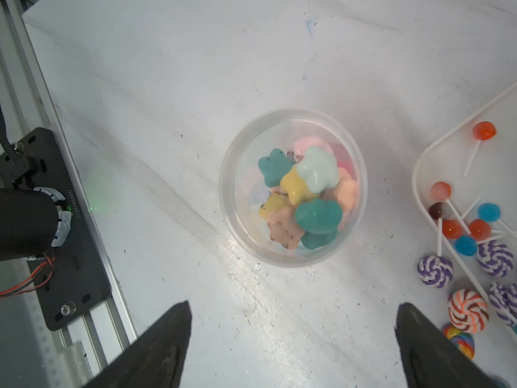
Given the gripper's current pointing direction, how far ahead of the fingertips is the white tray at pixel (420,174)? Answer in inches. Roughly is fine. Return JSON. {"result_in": 5}
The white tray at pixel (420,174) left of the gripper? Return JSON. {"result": false}
